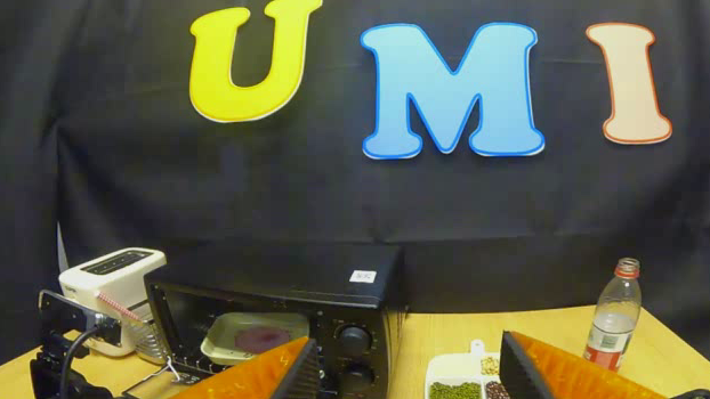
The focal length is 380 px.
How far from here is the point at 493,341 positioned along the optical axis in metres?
0.561

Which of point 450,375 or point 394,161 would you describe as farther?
point 394,161

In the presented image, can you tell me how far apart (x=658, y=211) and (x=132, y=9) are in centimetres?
143.5

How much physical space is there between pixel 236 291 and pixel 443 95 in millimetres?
508

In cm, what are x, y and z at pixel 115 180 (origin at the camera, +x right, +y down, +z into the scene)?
(-61.6, -4.9, 79.0)

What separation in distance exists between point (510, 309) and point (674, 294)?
1.353 feet

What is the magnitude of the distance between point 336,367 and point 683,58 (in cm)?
96.3

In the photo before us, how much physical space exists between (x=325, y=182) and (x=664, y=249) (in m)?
0.743

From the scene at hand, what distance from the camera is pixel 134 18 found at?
29.93 inches

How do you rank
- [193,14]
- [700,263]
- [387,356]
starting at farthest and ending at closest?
[193,14] → [700,263] → [387,356]

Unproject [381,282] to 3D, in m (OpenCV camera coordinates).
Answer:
(0.032, 0.118, 0.446)

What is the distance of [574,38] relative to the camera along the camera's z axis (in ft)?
1.866

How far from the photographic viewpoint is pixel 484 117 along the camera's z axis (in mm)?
621

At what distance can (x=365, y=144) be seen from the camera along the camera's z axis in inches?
26.83

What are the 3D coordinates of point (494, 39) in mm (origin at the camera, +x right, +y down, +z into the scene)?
(260, -351, 601)

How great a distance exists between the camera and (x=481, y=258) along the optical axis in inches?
25.99

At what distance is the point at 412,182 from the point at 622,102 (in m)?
0.473

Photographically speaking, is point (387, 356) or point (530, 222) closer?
point (387, 356)

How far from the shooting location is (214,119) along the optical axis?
743 mm

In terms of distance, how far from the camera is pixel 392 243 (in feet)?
2.279

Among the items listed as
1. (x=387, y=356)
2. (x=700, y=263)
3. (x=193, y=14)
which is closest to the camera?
(x=387, y=356)

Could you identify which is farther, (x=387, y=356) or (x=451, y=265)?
(x=451, y=265)

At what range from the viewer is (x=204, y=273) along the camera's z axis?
47.3 centimetres
